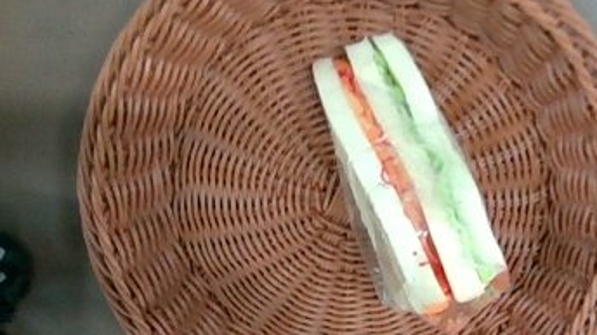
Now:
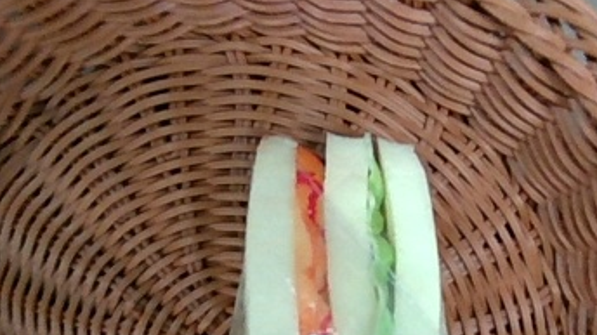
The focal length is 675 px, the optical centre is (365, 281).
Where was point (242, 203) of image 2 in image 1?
[316, 104]
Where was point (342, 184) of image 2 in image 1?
[363, 67]
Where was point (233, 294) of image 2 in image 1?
[331, 159]
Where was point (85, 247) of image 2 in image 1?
[243, 168]
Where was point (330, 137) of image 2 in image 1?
[347, 48]
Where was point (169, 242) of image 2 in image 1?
[285, 145]
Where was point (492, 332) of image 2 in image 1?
[480, 119]
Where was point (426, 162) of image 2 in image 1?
[403, 39]
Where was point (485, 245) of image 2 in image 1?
[456, 72]
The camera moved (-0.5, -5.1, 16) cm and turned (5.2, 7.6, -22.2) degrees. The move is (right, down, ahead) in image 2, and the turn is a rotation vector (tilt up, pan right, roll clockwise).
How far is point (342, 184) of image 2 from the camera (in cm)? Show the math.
Same point in image 1: (363, 67)
Lens distortion: small
Corrected for the turn = (363, 67) rotated by (-5.2, -7.6, 22.2) degrees = (344, 129)
Shift in y = 129 - 184 = -55 px
Pixels from centre = 129 - 281 = -152 px
Depth = (focal length × move down - pixels from centre × move ahead) / shift = (675 × (-5.1) - (-152) × 16) / (-55) = (-3442.5 - (-2432)) / (-55) = -1010.5 / (-55) = 18.4 cm
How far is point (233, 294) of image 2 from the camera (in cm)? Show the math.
Same point in image 1: (331, 159)
Lens distortion: small
Corrected for the turn = (331, 159) rotated by (-5.2, -7.6, 22.2) degrees = (281, 198)
Shift in y = 198 - 294 = -96 px
Pixels from centre = 198 - 281 = -83 px
Depth = (focal length × move down - pixels from centre × move ahead) / shift = (675 × (-5.1) - (-83) × 16) / (-96) = (-3442.5 - (-1328)) / (-96) = -2114.5 / (-96) = 22.0 cm
